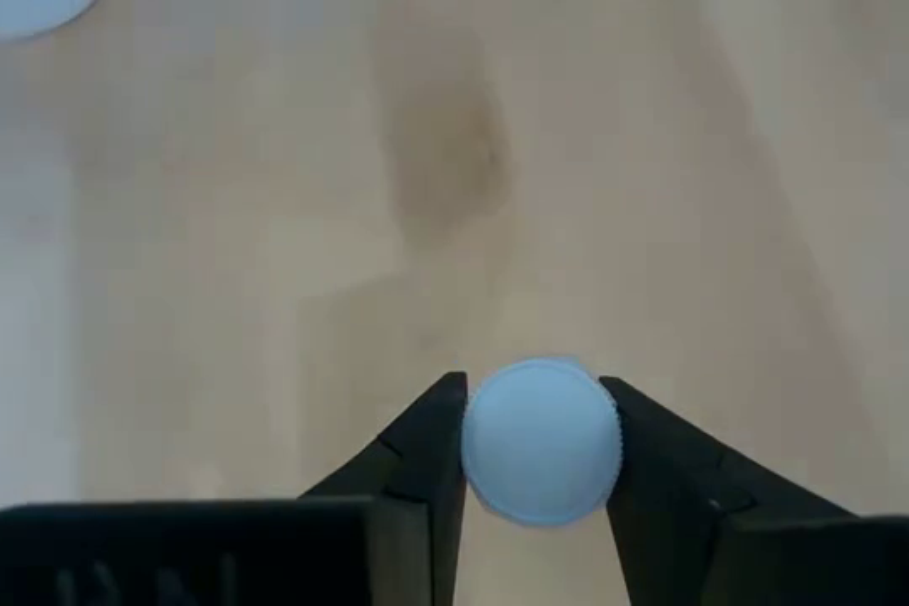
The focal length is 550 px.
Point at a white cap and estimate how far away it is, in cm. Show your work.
Location: (542, 440)
Edge pixels: (542, 359), (542, 524)
Size in pixels = 524 - 359 = 165 px
Actual size ≈ 2.6 cm
Distance = focal length × actual size / size in pixels = 550 × 2.6 / 165 = 8.7 cm
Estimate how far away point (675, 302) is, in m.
0.191
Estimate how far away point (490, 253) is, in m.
0.206
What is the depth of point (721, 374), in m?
0.183
